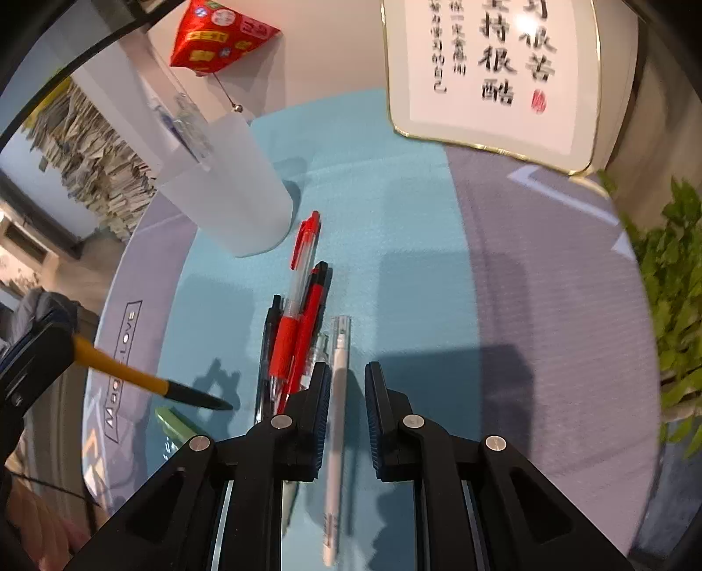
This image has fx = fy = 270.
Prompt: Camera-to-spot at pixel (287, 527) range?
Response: 4.6 inches.

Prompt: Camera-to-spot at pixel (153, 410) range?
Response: 6.9 inches.

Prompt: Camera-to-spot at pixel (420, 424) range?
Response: 3.0 inches.

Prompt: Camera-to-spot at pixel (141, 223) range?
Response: 12.2 inches.

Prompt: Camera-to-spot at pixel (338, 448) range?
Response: 5.1 inches.

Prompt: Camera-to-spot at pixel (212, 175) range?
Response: 5.2 inches.

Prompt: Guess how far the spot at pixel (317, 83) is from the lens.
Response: 17.2 inches.

